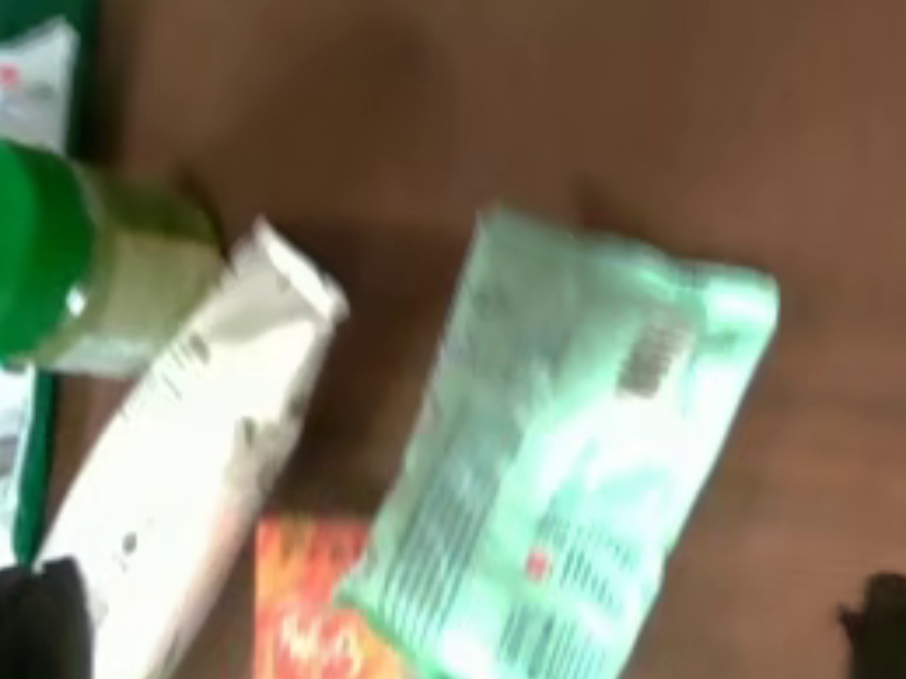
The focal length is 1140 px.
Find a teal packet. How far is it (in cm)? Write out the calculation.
Location: (603, 334)
Opposite edges: (418, 426), (675, 537)
Span in pixels = √((675 − 418)² + (537 − 426)²) = 280 px
Actual span ≈ 6.9 cm
Depth = focal length × actual span ÷ span in pixels = 1140 × 6.9 ÷ 280 = 28.1 cm
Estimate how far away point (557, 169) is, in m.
0.335
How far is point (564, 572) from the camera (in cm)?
27.5
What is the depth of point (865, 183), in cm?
28.7
